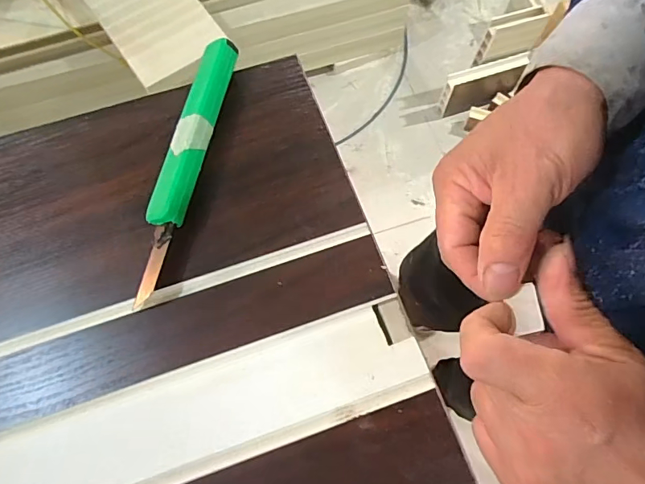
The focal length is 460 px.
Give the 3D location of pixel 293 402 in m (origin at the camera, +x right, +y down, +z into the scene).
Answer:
(-0.016, 0.091, 0.257)

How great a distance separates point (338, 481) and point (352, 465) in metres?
0.011

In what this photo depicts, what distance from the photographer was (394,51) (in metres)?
1.509

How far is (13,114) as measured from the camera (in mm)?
1296

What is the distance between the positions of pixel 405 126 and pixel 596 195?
4.032 ft

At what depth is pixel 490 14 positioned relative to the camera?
1.608 m

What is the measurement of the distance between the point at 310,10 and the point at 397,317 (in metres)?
1.186

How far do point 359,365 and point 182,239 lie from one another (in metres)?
0.135

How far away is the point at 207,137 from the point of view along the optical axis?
0.298 metres

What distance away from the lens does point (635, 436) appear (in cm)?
18.2

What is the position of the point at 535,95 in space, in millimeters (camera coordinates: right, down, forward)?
(111, -77, 237)

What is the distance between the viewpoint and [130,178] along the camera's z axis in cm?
30.9

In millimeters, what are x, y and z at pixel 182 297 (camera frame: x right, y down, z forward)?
(-86, 34, 278)

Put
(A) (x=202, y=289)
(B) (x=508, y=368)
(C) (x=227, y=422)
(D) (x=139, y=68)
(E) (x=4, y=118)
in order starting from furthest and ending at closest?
(E) (x=4, y=118)
(D) (x=139, y=68)
(A) (x=202, y=289)
(C) (x=227, y=422)
(B) (x=508, y=368)

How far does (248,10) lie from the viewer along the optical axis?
1.221 metres

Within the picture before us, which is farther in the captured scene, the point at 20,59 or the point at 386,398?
the point at 20,59

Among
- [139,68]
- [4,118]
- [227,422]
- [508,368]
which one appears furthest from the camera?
[4,118]

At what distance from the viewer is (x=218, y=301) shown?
0.912 feet

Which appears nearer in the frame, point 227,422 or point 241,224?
point 227,422

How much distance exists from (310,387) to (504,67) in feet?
4.403

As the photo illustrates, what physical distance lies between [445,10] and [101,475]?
172.2 cm

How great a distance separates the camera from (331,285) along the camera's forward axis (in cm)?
28.2

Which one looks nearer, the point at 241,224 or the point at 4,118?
the point at 241,224
